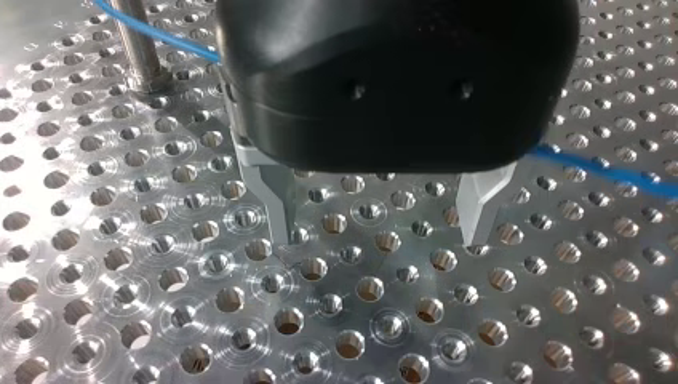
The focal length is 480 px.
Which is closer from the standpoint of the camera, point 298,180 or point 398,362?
point 398,362

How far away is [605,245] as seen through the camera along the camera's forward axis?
0.175 meters

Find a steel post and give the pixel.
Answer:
(139,48)

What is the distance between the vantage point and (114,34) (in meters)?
0.232

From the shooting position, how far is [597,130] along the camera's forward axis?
0.704 ft

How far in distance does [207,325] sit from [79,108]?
11.5cm

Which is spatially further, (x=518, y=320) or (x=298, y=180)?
(x=298, y=180)

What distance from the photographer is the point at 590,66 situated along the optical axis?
24.0 centimetres

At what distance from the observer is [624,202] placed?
18.7cm

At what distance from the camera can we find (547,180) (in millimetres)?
193

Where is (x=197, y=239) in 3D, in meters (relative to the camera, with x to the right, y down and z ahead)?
(-0.051, 0.011, 0.167)

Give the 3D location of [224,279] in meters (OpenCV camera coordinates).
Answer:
(-0.039, 0.023, 0.158)

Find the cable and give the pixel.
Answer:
[597, 167]

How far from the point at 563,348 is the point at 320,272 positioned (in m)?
0.080

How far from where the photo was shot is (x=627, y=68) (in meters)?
0.241

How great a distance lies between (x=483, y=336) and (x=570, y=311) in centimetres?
3.1

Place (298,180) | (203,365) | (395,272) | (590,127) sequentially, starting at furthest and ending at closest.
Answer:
(590,127)
(298,180)
(395,272)
(203,365)

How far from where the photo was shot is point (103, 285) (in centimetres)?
15.4

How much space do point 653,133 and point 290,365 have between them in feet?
0.603
